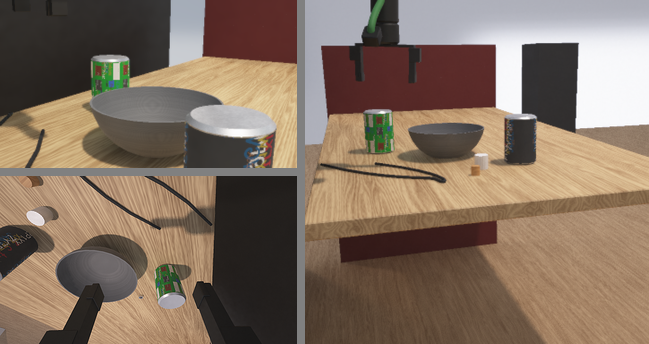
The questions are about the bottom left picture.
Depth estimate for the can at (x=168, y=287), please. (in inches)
11.6 in
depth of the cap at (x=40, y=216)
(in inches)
8.9 in
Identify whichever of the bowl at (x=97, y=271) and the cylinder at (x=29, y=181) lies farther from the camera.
the bowl
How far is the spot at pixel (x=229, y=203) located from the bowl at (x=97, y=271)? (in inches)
24.2 in
